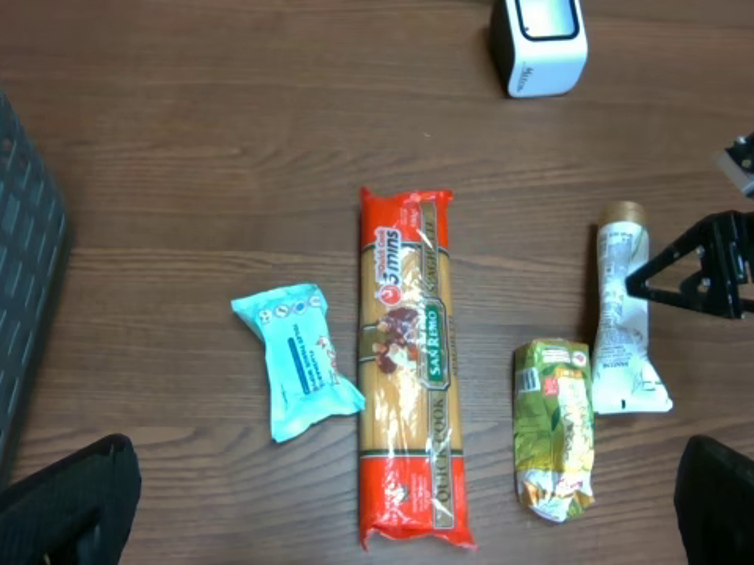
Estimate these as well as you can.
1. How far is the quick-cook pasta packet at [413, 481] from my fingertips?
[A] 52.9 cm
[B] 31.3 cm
B
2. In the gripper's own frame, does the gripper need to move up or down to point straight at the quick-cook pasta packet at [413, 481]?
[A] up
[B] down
B
